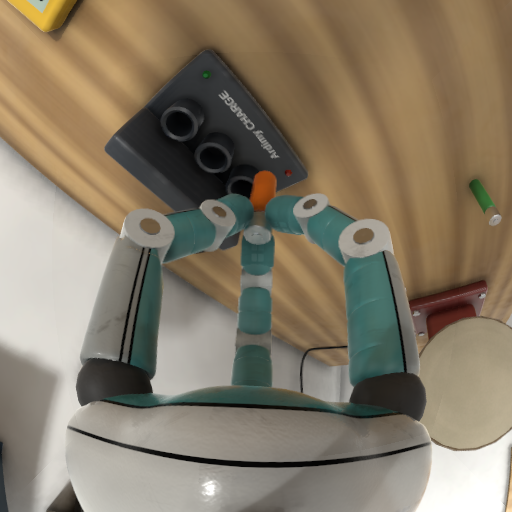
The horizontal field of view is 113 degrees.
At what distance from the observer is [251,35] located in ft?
0.414

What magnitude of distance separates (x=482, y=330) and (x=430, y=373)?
0.071 m

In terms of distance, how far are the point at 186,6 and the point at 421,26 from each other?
6.02 inches

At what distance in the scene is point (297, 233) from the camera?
0.385 ft

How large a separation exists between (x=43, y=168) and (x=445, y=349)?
50.0 cm

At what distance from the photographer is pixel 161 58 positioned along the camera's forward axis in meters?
0.141

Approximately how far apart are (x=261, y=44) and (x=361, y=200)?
0.531 ft

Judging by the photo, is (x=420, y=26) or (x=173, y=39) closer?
(x=420, y=26)

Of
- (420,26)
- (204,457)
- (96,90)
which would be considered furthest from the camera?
(96,90)

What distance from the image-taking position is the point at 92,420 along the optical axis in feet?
0.110

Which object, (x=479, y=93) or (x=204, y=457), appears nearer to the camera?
(x=204, y=457)

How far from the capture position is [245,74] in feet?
0.493

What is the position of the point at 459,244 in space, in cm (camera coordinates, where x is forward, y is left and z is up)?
(24.8, -24.7, 1.4)

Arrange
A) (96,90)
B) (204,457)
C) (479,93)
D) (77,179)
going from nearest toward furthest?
(204,457), (479,93), (96,90), (77,179)

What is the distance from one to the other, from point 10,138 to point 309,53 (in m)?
0.342

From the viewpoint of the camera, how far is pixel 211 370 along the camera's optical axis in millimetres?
397

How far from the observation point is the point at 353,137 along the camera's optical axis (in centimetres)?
17.8

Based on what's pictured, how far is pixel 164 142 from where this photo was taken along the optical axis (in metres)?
0.171

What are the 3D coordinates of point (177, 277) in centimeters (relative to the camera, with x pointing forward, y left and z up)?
(39.8, 12.4, -3.4)

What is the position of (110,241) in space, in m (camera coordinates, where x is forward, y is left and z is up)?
(0.316, 0.198, 0.020)

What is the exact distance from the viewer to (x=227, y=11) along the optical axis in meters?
0.113

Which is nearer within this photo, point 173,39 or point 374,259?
point 374,259

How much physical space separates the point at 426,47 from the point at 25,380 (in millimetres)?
454
